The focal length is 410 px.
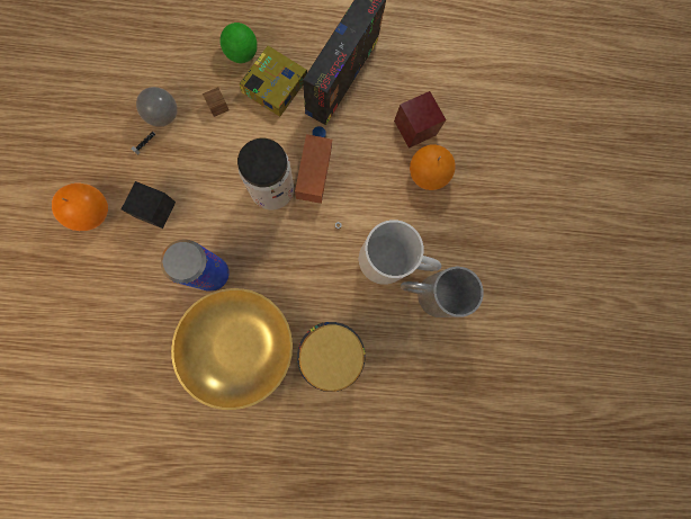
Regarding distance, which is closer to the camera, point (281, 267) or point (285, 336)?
point (285, 336)

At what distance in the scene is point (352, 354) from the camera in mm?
499

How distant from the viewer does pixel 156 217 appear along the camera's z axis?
587mm

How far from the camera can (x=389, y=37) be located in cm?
69.2

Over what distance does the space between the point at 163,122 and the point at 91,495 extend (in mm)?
536

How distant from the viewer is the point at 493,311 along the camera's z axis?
2.077 ft

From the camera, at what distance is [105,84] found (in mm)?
647

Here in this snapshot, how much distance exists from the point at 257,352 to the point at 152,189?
0.28m

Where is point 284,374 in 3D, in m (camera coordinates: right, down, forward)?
(-0.085, 0.158, 0.563)

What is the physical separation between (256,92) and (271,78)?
0.04 meters

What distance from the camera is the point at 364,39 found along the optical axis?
0.60m

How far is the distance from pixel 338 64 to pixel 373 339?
39.9 cm

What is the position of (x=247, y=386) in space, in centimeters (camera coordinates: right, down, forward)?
(-14.0, 18.1, 58.1)

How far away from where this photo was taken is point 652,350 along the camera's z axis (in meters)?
0.64

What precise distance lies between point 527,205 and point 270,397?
1.642ft

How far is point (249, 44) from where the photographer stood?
62.5 centimetres

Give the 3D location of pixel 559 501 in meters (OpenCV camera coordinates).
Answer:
(0.312, 0.354, 0.597)

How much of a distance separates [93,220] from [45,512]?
0.40m

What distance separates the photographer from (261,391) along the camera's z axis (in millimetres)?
570
